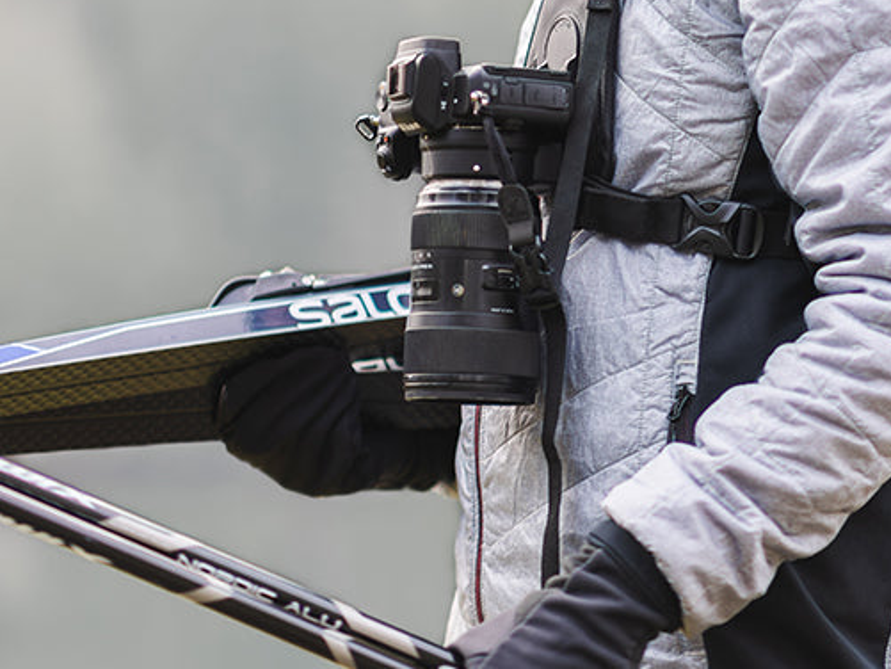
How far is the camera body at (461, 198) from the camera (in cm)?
655.9
